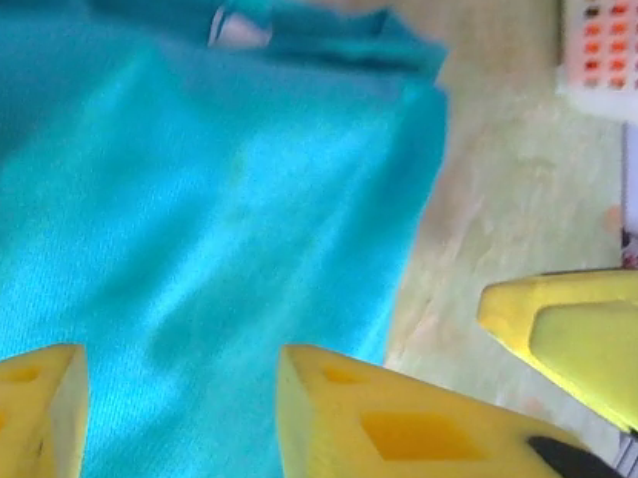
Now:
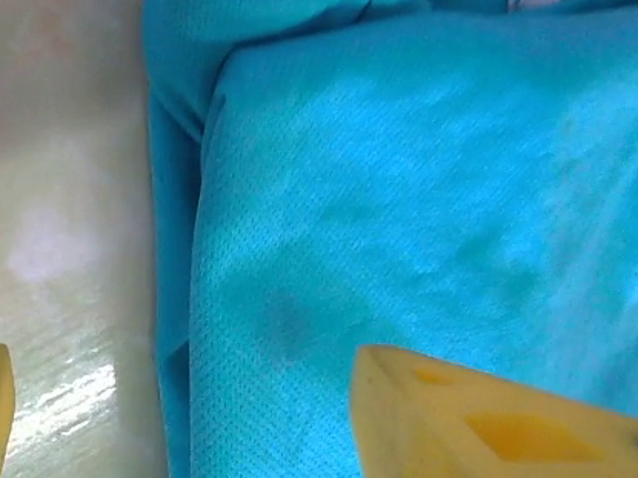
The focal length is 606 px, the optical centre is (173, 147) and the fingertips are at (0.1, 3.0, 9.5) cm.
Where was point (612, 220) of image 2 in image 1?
[309, 288]
